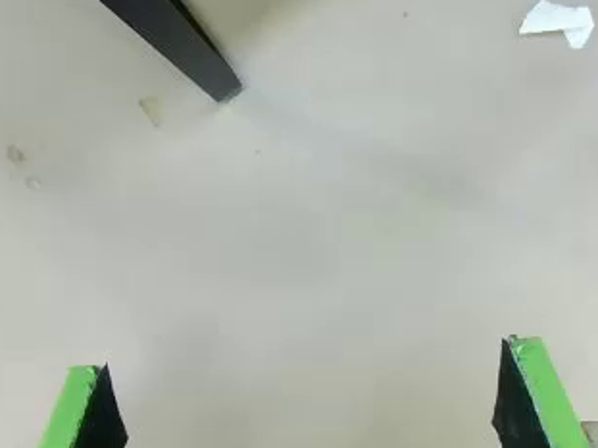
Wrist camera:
Q1. What is the depth value of point x=49, y=102? Roughly is fine.
A1. 26 cm

Q2. The white scrap located at x=558, y=25 is how far from the camera? Roughly is fine.
A2. 24 cm

Q3. Depth reading at point x=535, y=322? Roughly is fine.
A3. 23 cm

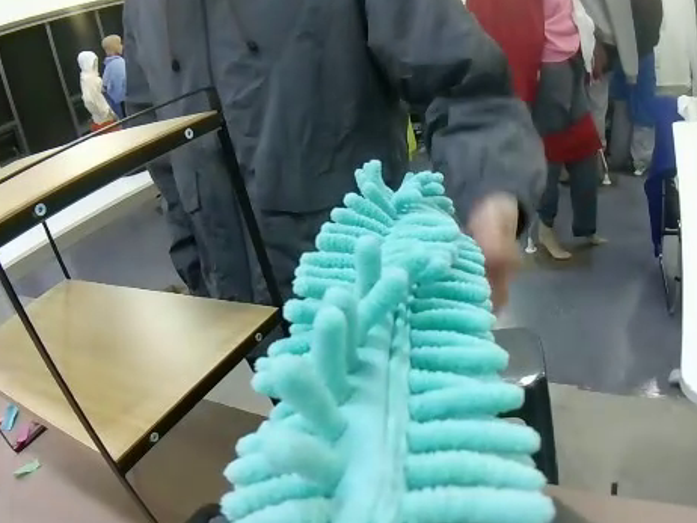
Q4. What is the depth value of the shelf located at x=106, y=312? Roughly is fine.
A4. 55 cm

Q5. Point x=675, y=183 is how far from the camera? Roughly is fine.
A5. 178 cm

Q6. Depth reading at point x=202, y=187? Roughly is fine.
A6. 68 cm

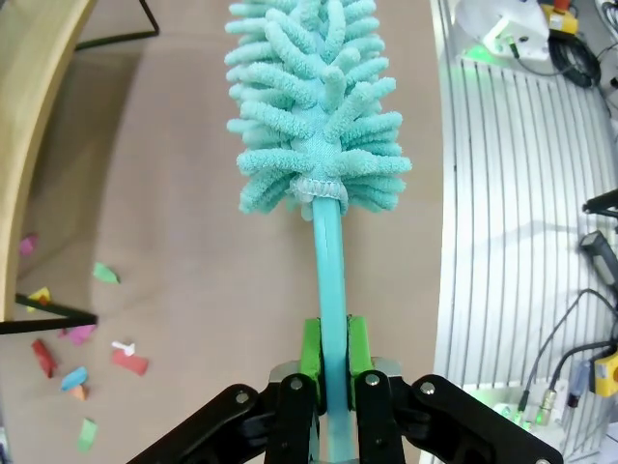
Q7. What is the depth value of the handle located at x=328, y=280? Roughly is fine.
A7. 12 cm

Q8. Point x=373, y=310 is how far from the camera? Roughly is fine.
A8. 37 cm

Q9. Depth reading at point x=429, y=427? Roughly is fine.
A9. 9 cm

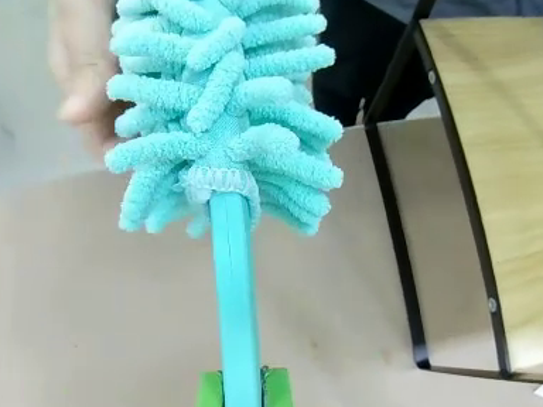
Q10. What is the depth value of the fluffy teal duster located at x=221, y=75? Roughly is fine.
A10. 12 cm

Q11. Point x=293, y=277 is how far from the camera? Roughly is fine.
A11. 40 cm

Q12. Depth reading at point x=28, y=324? Roughly is fine.
A12. 39 cm

